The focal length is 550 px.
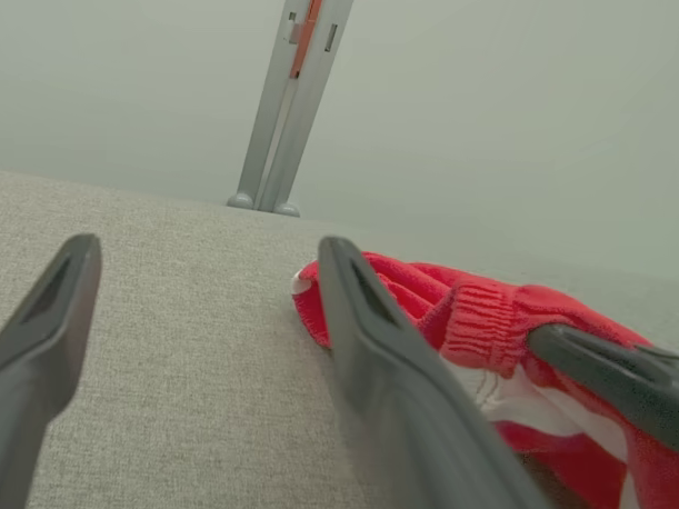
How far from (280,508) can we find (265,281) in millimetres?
164

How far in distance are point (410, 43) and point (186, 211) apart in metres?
0.449

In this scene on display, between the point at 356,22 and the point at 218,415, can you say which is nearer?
the point at 218,415

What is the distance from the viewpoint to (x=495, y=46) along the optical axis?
0.782 metres

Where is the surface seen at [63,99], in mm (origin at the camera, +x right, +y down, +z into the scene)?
(-354, -205, 644)

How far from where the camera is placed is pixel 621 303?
543mm

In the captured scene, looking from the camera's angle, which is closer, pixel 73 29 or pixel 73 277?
pixel 73 277

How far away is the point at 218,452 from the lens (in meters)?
0.241

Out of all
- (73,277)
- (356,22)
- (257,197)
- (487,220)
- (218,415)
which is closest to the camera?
(73,277)

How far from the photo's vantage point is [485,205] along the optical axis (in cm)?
92.0

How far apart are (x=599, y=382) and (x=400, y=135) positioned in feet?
2.215

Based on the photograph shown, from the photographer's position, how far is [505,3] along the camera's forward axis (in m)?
0.754

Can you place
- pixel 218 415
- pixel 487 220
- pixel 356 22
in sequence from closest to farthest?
pixel 218 415 < pixel 356 22 < pixel 487 220

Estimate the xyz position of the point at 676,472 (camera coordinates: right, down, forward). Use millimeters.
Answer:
(85, 56, 167)

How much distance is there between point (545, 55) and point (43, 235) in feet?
2.363

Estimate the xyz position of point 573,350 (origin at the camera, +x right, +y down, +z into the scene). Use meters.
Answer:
(0.062, 0.026, 0.171)

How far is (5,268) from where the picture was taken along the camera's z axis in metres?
0.284

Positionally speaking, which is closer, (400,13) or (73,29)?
(73,29)

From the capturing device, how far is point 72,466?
20.7 cm

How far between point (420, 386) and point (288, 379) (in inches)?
8.82

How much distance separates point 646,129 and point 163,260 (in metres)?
0.831

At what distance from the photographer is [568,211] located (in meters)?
0.975

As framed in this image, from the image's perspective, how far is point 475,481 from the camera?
6.8cm
